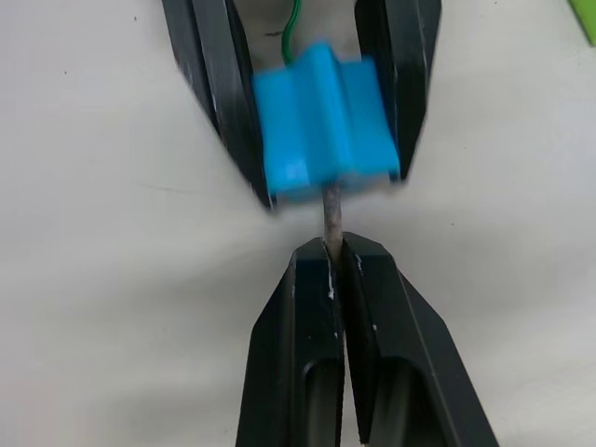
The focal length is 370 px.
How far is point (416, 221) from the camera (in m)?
0.102
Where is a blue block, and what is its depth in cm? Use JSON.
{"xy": [326, 132], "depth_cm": 8.0}
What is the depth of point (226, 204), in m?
0.102
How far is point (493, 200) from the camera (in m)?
0.105
